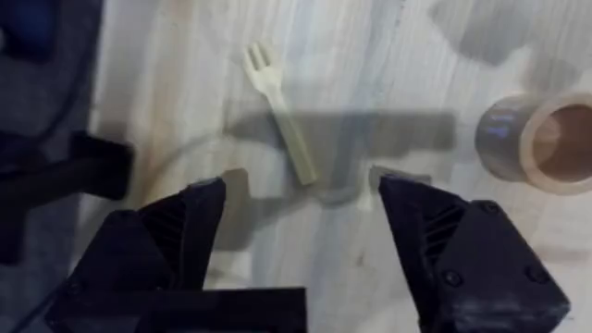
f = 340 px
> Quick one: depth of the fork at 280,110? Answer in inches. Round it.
10 in.
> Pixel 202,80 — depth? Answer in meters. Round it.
0.26 m.
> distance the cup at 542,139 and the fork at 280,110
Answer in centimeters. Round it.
18 cm.
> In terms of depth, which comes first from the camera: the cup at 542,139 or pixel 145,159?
The cup at 542,139.
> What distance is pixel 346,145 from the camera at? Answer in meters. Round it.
0.26 m.
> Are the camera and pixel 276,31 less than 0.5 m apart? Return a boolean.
True
